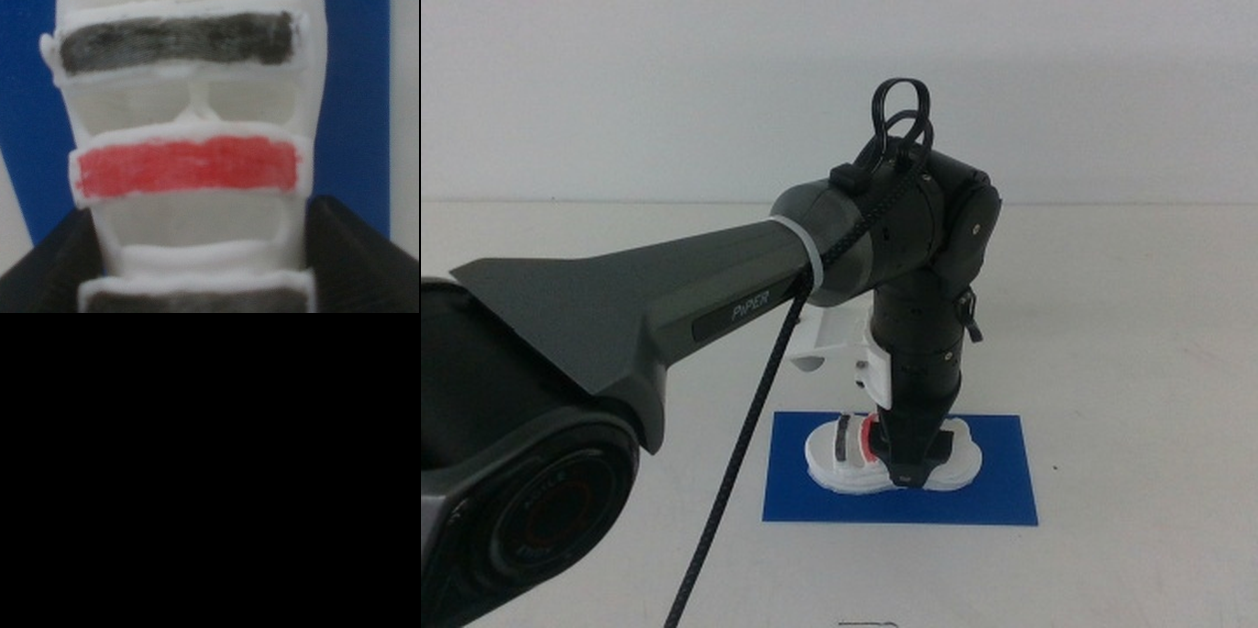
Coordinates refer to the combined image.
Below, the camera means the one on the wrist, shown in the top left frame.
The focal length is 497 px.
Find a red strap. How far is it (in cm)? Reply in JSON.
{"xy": [186, 167], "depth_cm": 7.5}
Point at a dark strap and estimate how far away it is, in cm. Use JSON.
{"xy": [178, 44], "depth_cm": 7.6}
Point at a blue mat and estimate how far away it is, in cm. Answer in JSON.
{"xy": [9, 50], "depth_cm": 13.8}
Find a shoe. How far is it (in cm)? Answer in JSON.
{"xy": [186, 115], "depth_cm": 7.9}
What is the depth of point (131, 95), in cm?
8.0
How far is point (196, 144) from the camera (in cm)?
7.5
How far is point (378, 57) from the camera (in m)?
0.143
